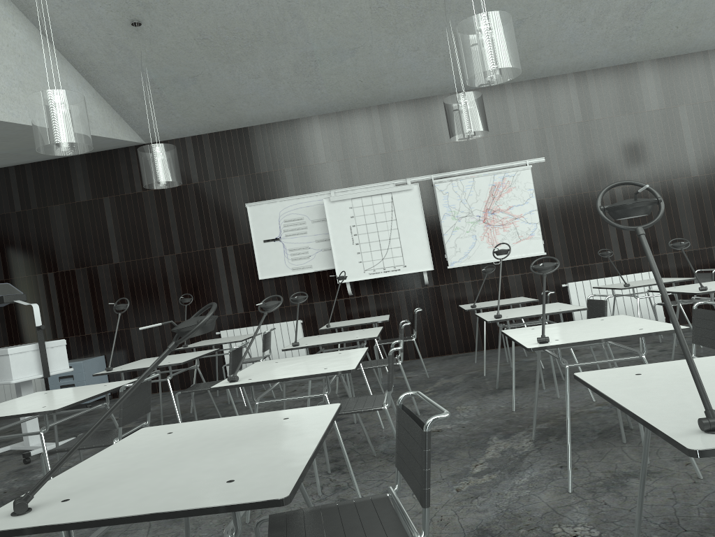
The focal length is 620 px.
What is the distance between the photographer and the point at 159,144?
584cm

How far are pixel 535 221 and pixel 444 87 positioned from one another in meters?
2.00

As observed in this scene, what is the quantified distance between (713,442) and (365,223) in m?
6.55

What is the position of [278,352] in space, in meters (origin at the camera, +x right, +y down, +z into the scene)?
(-1.00, 1.07, 7.85)

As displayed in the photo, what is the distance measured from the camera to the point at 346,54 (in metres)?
6.91

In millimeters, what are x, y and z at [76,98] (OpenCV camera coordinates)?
(-1925, -1160, 4242)

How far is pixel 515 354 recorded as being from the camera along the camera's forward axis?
700cm

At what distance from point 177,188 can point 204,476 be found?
7114mm

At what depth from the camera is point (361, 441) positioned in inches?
163

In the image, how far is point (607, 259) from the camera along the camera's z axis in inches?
298

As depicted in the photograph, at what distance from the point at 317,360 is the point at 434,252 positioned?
14.9 ft

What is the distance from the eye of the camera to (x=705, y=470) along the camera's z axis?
278 centimetres

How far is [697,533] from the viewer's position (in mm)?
2211

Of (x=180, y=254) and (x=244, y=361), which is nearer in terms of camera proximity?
(x=244, y=361)

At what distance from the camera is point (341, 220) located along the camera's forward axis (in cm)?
765

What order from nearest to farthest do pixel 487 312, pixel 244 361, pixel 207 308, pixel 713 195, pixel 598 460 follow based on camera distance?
1. pixel 207 308
2. pixel 598 460
3. pixel 487 312
4. pixel 244 361
5. pixel 713 195

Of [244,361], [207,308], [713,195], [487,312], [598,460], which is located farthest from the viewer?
[713,195]

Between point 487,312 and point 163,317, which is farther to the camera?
point 163,317

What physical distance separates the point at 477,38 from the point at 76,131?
107 inches

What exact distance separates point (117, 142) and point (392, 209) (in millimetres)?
3488

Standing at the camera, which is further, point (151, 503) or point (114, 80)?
point (114, 80)

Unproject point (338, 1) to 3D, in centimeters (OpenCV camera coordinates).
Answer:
(-19, -265, 615)

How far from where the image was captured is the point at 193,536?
9.44 feet
